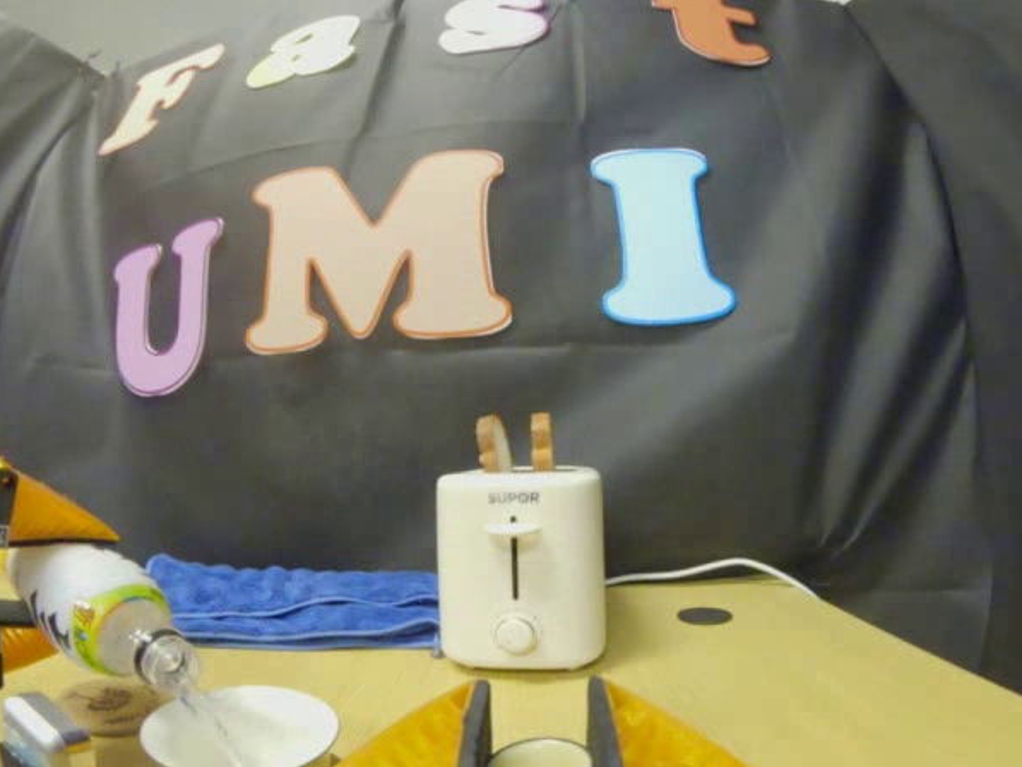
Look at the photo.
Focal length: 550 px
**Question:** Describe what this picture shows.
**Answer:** A light wooden table holds a white toaster with bread, a folded blue towel and a white bowl, in front of a black backdrop with colourful letters, while grippers hold a bottle and a round-rimmed item.

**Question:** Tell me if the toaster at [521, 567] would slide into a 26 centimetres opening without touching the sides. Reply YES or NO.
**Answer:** YES

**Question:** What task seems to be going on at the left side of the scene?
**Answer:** Pouring liquid from a bottle

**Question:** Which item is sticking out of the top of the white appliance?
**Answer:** Two slices of bread are sticking out of the top of the white toaster.

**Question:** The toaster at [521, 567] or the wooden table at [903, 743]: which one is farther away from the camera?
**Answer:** the toaster

